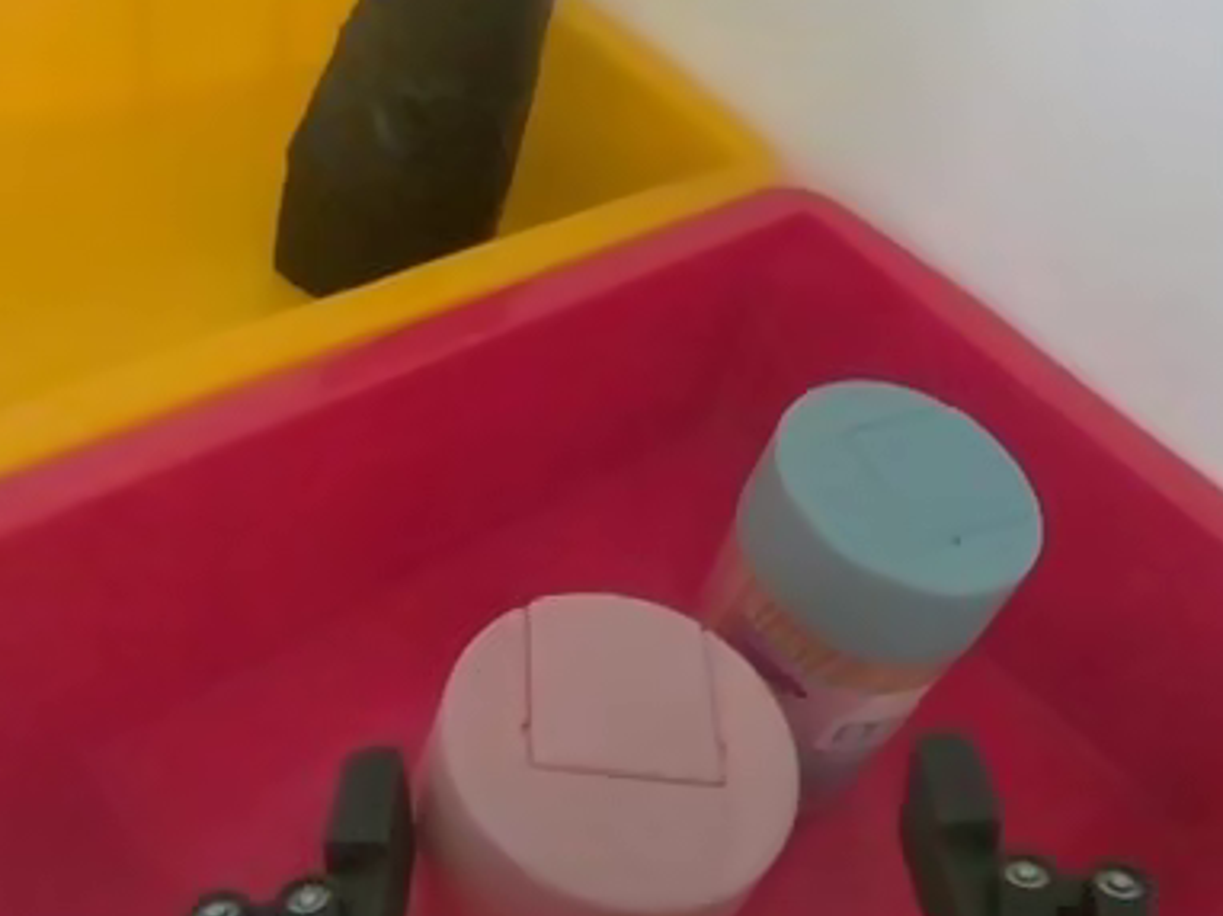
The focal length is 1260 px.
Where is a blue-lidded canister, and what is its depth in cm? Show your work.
Pixel: (891, 523)
Edges: (747, 487), (950, 664)
Apparent size = √((950 − 747)² + (664 − 487)²) = 269 px
Actual size ≈ 4.5 cm
Distance from the camera = focal length × actual size / apparent size = 1260 × 4.5 / 269 = 21.1 cm
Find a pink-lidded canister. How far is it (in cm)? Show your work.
Pixel: (606, 789)
Edges: (420, 824), (762, 873)
Apparent size = √((762 − 420)² + (873 − 824)²) = 345 px
Actual size ≈ 4.4 cm
Distance from the camera = focal length × actual size / apparent size = 1260 × 4.4 / 345 = 16.1 cm
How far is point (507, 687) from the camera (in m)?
0.167
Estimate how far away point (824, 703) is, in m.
0.220
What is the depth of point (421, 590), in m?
0.267
